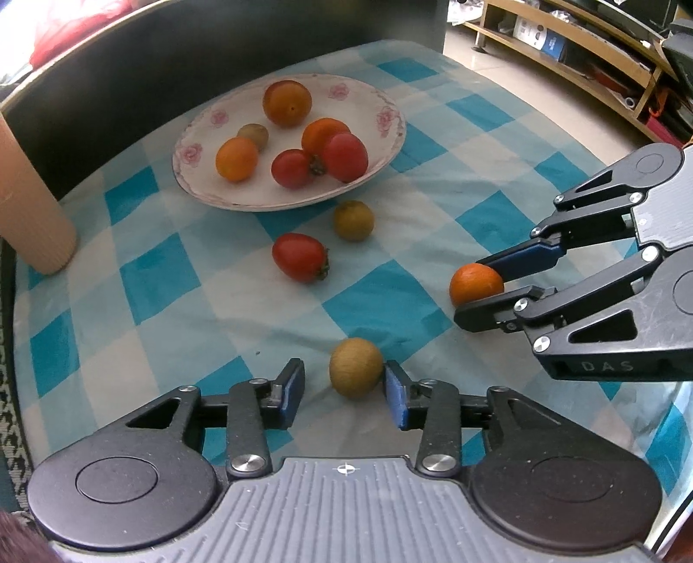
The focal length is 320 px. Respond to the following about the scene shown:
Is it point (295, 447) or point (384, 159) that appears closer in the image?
point (295, 447)

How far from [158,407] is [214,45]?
33.7cm

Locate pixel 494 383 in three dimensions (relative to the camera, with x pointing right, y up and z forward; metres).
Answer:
(0.082, -0.050, 0.162)

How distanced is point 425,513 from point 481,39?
1534mm

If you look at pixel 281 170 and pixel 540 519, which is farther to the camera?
pixel 281 170

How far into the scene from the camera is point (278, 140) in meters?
0.248

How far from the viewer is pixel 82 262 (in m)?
0.206

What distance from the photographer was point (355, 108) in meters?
0.254

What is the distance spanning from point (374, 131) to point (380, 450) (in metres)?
0.228

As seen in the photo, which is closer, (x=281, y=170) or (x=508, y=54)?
(x=281, y=170)

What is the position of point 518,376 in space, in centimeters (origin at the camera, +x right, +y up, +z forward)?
(9.8, -4.7, 16.3)

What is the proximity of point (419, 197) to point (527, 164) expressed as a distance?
11.9 cm

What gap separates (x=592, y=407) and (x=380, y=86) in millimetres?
348

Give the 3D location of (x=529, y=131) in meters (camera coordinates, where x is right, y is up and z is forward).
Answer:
(0.187, 0.165, 0.263)

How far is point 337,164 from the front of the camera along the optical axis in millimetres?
193

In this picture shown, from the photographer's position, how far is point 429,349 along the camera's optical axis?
0.566 ft

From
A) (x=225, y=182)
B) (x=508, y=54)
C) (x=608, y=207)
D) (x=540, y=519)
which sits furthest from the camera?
(x=508, y=54)

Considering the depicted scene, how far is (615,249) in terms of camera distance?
0.199 metres

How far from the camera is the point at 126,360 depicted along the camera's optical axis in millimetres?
170

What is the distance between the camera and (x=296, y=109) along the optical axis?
0.238 m

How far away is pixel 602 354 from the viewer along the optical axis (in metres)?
0.077

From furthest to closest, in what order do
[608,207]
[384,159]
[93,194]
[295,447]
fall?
[93,194]
[384,159]
[295,447]
[608,207]

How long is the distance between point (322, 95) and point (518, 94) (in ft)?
3.207
